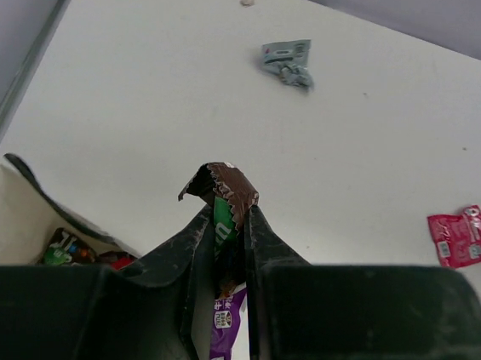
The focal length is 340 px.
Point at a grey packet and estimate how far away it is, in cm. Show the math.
Location: (283, 58)
Endpoints: (285, 42), (288, 83)
Span in the image = sqrt((288 - 285)^2 + (83 - 42)^2) = 41 px
Real span ≈ 6.8 cm
Depth = focal length * real span / span in the image = 340 * 6.8 / 41 = 56.4 cm
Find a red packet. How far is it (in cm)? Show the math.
Location: (460, 235)
Endpoints: (455, 215), (468, 264)
Span in the image = sqrt((468 - 455)^2 + (264 - 215)^2) = 51 px
Real span ≈ 7.9 cm
Depth = focal length * real span / span in the image = 340 * 7.9 / 51 = 52.7 cm
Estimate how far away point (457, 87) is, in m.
0.64
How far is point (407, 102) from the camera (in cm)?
59.7
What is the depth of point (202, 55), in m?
0.54
